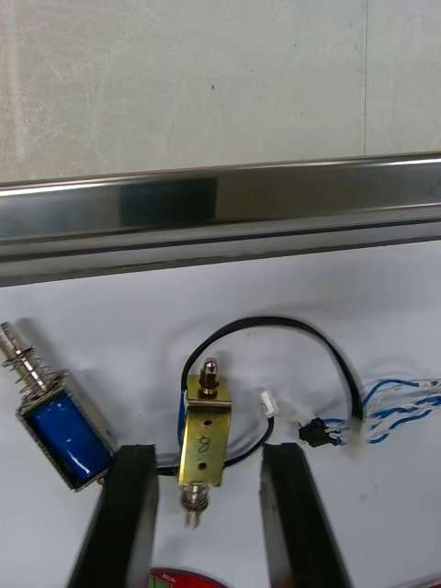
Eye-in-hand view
camera range gap the spot at pixel (x=173, y=430) over the spot at pixel (x=163, y=25) ... 3 centimeters
measured distance the spot at pixel (x=103, y=154) to the spot at pixel (x=192, y=426) ... 8 centimeters
depth to the spot at pixel (x=150, y=471) ... 9 centimeters
3D dist the spot at pixel (x=150, y=471) to the spot at pixel (x=163, y=25) ... 12 centimeters
